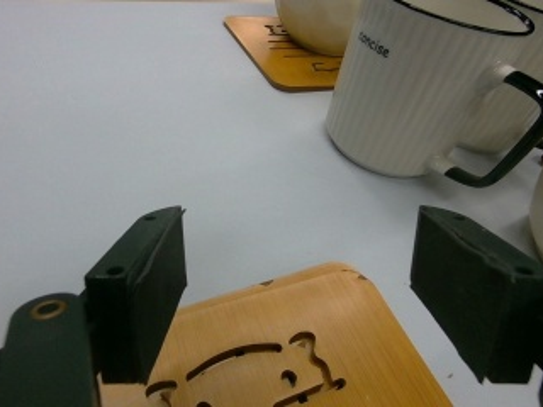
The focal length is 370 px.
**Question:** In three-dimensional space, how far apart are the spot at pixel <194, 111> and the wooden coaster at <284, 356> (cm)? No need to be exact. Leave out the unit.
**Answer:** 17

**Question:** Tell me which of the spot at pixel <231, 50> and the spot at pixel <504, 187> sits nearer to the lens.
**Answer:** spot at pixel <504, 187>

**Question:** Does the camera see the wooden coaster at <284, 356> at a greater distance than the spot at pixel <258, 221>? Reply YES or NO.
**Answer:** NO

**Question:** what depth is the spot at pixel <194, 111> at
I need it in cm. No need to be exact. Leave out the unit.
**Answer:** 25

**Question:** Quick one: depth of the spot at pixel <136, 95> (cm)? No need to be exact. Leave out the unit.
**Answer:** 25

**Question:** Camera-to-spot at pixel <520, 117> range (cm)? No need to be exact. Leave out the unit.
**Answer:** 25

**Question:** So how far away from us is the spot at pixel <75, 83> in this picture (cm)? No need to be exact. Leave out the unit.
**Answer:** 25

